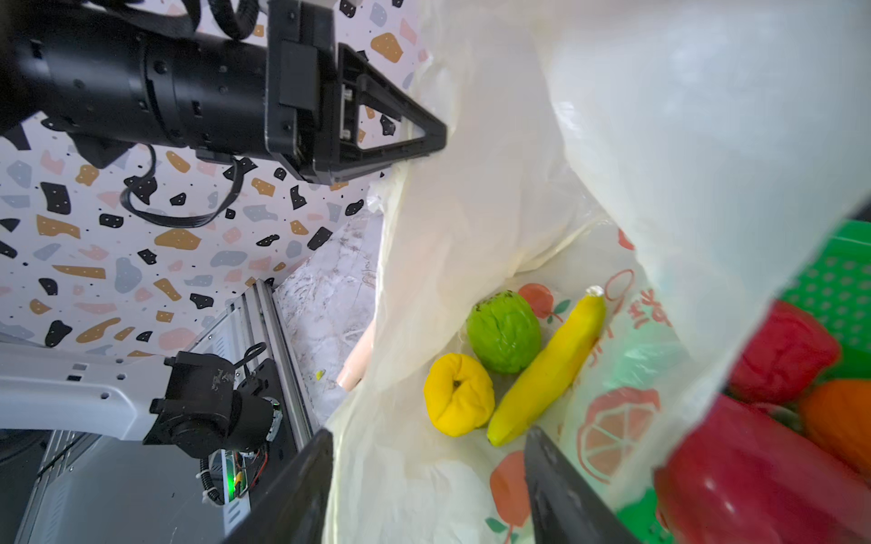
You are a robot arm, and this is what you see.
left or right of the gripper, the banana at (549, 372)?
right
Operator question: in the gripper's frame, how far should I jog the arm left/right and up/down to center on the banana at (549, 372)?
right by 0.110 m / down by 0.113 m
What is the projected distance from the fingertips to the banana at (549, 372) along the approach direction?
0.142 m
